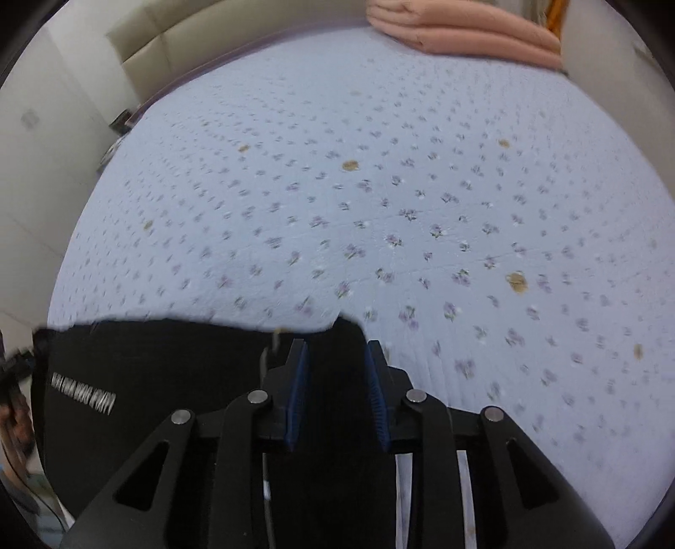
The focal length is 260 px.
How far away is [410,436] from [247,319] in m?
0.19

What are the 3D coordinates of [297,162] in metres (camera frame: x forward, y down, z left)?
(0.308, -0.156, 0.046)

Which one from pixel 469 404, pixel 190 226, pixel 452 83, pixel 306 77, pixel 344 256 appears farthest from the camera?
pixel 306 77

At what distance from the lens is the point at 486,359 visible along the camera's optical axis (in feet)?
0.57

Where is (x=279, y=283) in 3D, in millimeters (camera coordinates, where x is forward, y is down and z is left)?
(234, 1, 49)

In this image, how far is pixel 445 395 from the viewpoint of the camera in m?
0.17

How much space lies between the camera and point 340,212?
10.14 inches

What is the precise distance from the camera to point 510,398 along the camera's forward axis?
0.506 feet

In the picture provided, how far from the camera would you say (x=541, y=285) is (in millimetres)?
185

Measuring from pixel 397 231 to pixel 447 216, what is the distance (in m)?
0.06

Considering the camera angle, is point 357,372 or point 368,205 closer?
point 357,372

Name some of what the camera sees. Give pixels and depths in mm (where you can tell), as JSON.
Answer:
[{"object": "garment", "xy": [337, 380], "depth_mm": 177}, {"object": "folded pink blanket", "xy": [464, 31]}]

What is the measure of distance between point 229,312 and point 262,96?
50.7 cm

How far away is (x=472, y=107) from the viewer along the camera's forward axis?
320mm

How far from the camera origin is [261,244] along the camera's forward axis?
0.846 ft

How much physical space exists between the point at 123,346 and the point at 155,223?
0.20 metres

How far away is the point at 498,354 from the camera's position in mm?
171

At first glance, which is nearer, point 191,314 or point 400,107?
point 191,314
